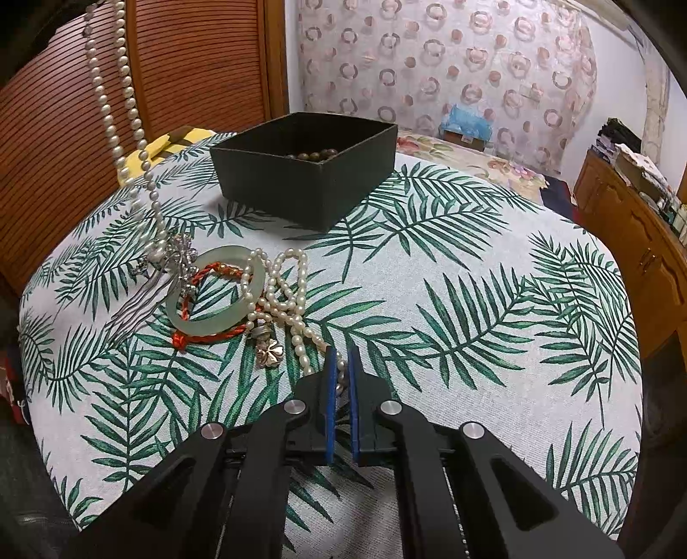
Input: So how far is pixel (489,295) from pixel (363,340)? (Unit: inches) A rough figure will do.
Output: 4 in
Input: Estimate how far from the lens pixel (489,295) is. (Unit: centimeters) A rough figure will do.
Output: 16 cm
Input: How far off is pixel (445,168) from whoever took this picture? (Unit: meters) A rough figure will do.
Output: 0.27 m
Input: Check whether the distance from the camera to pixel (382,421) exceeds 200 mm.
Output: no
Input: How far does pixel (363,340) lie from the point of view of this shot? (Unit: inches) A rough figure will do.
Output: 5 in
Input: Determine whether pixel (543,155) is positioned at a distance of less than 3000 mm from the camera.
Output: yes
